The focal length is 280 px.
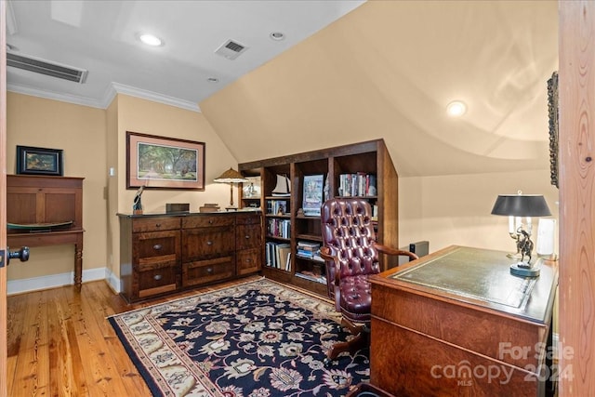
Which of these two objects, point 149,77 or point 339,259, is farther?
point 149,77

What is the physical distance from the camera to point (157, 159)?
3.61m

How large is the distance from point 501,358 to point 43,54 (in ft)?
13.3

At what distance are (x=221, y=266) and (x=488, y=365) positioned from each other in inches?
120

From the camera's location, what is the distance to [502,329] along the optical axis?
1159 mm

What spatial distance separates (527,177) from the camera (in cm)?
225

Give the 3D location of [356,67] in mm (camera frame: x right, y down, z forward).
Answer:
(484, -1074, 2301)

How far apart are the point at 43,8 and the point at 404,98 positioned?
273 cm

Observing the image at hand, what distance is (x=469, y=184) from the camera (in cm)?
258

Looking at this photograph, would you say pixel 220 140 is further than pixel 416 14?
Yes

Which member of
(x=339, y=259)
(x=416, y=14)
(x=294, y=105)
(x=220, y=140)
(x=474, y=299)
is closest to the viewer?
(x=474, y=299)

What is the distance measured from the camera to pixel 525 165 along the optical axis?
2205 millimetres

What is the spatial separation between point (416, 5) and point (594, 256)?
1.79 m

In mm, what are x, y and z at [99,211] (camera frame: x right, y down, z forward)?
(-2703, 177, 3824)

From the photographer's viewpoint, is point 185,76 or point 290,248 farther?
point 290,248

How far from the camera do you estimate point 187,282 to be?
3.34 meters

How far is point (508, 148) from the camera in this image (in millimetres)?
2143

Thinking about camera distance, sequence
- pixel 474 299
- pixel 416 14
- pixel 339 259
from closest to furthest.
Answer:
pixel 474 299 → pixel 416 14 → pixel 339 259

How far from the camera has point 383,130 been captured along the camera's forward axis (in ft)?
8.73

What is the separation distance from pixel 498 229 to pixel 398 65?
1617 mm

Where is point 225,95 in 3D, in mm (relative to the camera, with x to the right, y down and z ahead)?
(-899, -1287, 3502)

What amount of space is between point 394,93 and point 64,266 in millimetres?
4382

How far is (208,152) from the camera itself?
13.5 ft
